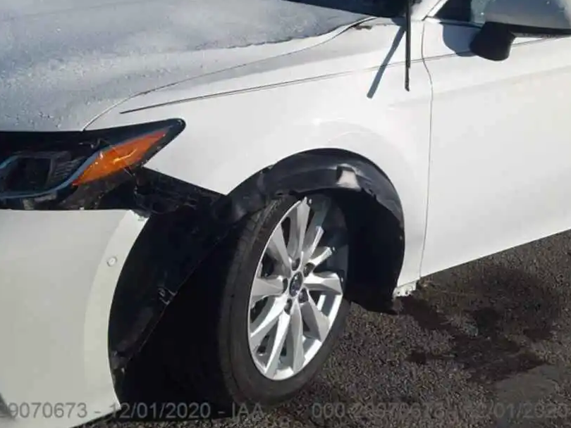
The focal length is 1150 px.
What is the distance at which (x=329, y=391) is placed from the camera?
152 inches

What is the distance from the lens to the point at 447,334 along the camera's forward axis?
4375mm

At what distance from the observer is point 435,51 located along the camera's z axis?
12.4 ft

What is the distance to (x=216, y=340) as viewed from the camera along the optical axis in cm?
327

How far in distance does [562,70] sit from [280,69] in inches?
52.0

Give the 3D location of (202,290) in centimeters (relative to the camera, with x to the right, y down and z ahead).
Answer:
(-23, 21, 322)

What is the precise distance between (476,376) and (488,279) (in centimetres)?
93

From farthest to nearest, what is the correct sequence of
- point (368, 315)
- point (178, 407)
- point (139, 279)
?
point (368, 315) → point (178, 407) → point (139, 279)

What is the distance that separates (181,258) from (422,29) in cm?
124

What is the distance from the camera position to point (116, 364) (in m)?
3.10

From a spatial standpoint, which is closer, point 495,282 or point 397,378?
point 397,378

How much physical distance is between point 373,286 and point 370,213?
293 mm

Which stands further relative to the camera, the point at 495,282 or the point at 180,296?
the point at 495,282

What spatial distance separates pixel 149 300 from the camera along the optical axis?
120 inches

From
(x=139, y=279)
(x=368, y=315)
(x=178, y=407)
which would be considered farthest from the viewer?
(x=368, y=315)

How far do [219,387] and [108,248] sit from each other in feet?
2.12

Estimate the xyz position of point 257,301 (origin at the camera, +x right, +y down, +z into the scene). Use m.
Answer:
(-0.08, 0.26, 3.47)

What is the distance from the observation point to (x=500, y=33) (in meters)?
3.83

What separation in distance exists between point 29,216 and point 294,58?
97 centimetres

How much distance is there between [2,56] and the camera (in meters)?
3.29

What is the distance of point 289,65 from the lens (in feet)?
11.1

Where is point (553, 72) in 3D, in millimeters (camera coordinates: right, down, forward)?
(977, -518, 4144)

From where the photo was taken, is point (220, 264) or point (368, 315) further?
point (368, 315)
